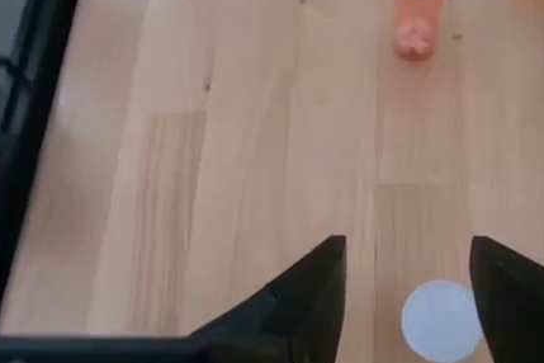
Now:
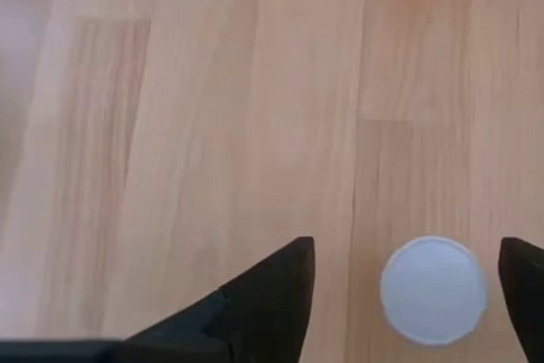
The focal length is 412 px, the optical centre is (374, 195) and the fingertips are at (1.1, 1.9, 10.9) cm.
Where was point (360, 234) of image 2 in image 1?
[382, 280]
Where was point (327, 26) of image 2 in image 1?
[348, 108]
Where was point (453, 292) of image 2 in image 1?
[456, 322]
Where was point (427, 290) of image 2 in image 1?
[437, 321]
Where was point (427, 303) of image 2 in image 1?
[437, 332]
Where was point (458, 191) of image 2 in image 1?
[461, 240]
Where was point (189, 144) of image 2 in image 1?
[240, 209]
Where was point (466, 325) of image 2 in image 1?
[467, 348]
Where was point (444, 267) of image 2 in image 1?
[449, 303]
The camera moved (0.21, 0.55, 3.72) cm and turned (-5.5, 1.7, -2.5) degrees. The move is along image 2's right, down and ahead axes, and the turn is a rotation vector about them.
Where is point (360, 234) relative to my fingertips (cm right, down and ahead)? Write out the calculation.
Same point in image 1: (382, 280)
Lens distortion: small
Without the rotation = (382, 280) rotated by (5.5, -1.7, 2.5) degrees = (367, 239)
Disparity in x = 367 − 360 = 7 px, too small to triangulate
Depth ≈ 15.9 cm
Right of the camera = (x − centre x) × depth / focal length = (360 − 374) × 15.9 / 412 = -0.5 cm
Down from the camera = (y − centre y) × depth / focal length = (234 − 195) × 15.9 / 412 = 1.5 cm
From the fingertips = (right, down, depth) − fingertips = (-0.5, 1.5, 15.9) − (1.1, 1.9, 10.9) = (-1.6, -0.4, 5.0) cm
Between the fingers? no
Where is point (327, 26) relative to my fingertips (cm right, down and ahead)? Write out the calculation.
Same point in image 1: (348, 108)
Lens distortion: small
Without the rotation = (348, 108) rotated by (5.5, -1.7, 2.5) degrees = (340, 64)
Disparity in y = 64 − 26 = 38 px
Pixels from centre = 64 − 195 = -131 px
Depth = (focal length × move down − pixels from centre × move ahead) / disparity = (412 × 0.55 − (-131) × 3.72) / 38 = (226.6 − (-487.32)) / 38 = 713.92 / 38 = 18.8 cm
Right of the camera = (x − centre x) × depth / focal length = (327 − 374) × 18.8 / 412 = -2.1 cm
Down from the camera = (y − centre y) × depth / focal length = (26 − 195) × 18.8 / 412 = -7.7 cm
From the fingertips = (right, down, depth) − fingertips = (-2.1, -7.7, 18.8) − (1.1, 1.9, 10.9) = (-3.2, -9.6, 7.9) cm
Between the fingers? no
